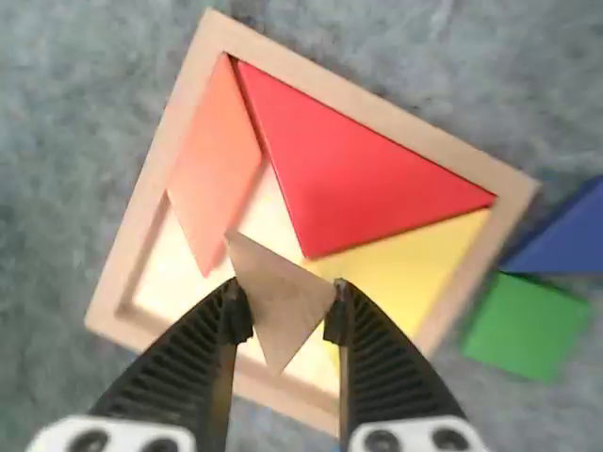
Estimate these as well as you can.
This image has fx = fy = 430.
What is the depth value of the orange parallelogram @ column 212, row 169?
It's about 14.5 centimeters away.
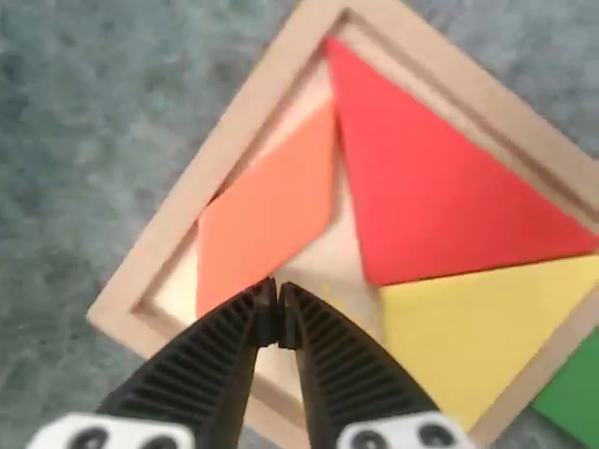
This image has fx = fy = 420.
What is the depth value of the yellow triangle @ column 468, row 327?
It's about 12.4 centimeters away.
